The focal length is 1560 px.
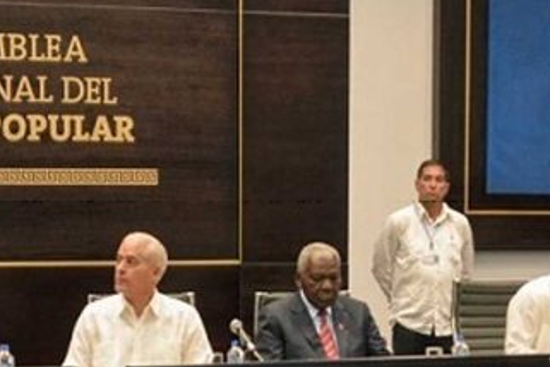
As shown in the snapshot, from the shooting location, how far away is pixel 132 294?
510 cm

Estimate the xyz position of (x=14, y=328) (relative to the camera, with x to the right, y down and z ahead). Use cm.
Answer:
(-120, 67, 722)

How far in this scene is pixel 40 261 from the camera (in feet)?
23.8

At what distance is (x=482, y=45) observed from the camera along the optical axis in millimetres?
8044

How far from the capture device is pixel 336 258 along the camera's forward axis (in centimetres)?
526

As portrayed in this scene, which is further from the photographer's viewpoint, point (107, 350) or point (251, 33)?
point (251, 33)

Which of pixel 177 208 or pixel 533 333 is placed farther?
pixel 177 208

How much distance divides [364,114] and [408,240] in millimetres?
915

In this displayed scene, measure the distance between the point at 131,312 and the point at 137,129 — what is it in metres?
2.41

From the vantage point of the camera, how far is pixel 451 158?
8007mm

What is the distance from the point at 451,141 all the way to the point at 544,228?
2.35 ft

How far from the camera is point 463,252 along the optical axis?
726cm

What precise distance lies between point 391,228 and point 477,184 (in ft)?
3.26

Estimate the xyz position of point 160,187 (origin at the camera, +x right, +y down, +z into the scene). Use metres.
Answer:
(-0.55, 0.02, 7.47)

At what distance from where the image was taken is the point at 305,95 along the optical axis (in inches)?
303

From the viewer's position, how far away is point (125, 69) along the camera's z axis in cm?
740

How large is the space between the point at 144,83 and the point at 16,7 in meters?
0.70

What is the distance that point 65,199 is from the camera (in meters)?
7.31

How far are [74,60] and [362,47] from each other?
1483 millimetres

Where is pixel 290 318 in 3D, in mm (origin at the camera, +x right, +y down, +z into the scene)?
(51, 448, 5194)

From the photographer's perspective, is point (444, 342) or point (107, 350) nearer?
point (107, 350)
